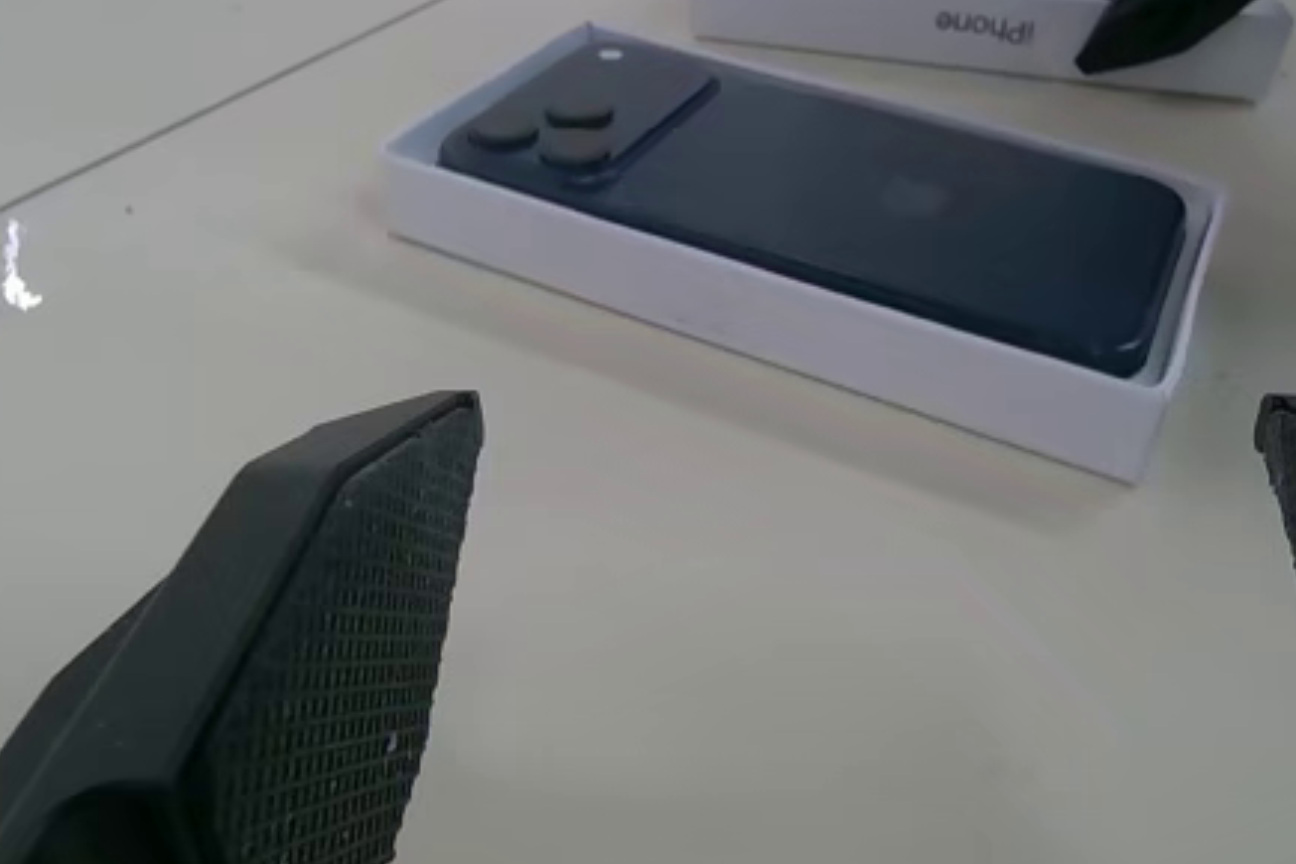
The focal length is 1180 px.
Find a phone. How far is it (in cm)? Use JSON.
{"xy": [668, 177], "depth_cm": 25.7}
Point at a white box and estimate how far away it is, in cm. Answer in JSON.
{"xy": [1094, 421], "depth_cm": 21.3}
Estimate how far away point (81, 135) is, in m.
0.30
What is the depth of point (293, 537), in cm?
6.9
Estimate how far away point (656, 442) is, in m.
0.22
